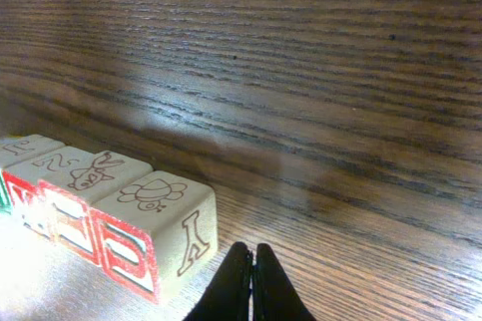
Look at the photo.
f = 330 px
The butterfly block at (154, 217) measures 4.5 cm across.
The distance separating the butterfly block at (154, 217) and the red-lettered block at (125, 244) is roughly 1.4 cm.
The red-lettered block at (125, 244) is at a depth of 10.2 cm.
